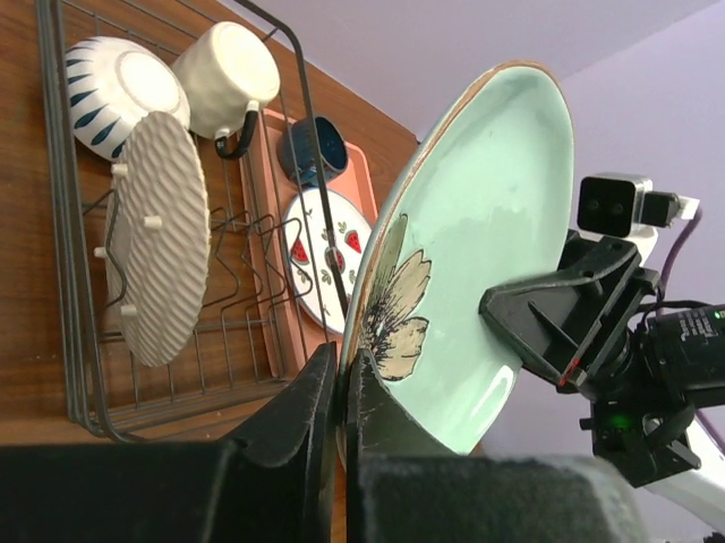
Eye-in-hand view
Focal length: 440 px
In camera coordinates, pixel [688, 86] has a depth of 0.767 metres.
Seen from the camera, pixel [382, 134] lies at a depth of 0.869 metres.
Relative to the camera, pixel [326, 284] sits at a depth of 0.566 metres.
The photo places pixel [135, 251] at a depth of 0.288 metres.
Pixel [644, 416] is at a depth of 0.334 metres.
Between pixel [354, 110] and pixel [324, 34], the nearer to the camera turns out to be pixel [324, 34].
